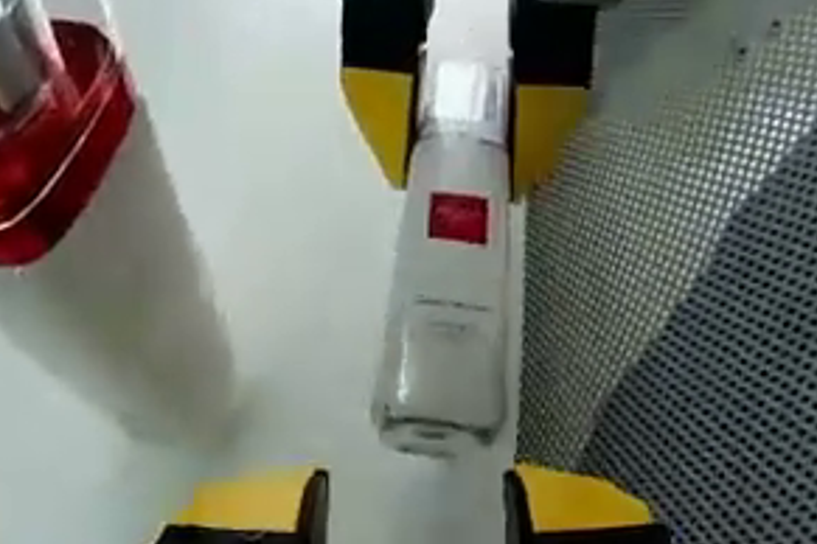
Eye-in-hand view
- the white bottle near (444, 393), width
- 1.1 in.
- If I'm looking through this camera, how far away is the white bottle near (444, 393)?
A) 2.4 in
B) 4.8 in
- B) 4.8 in
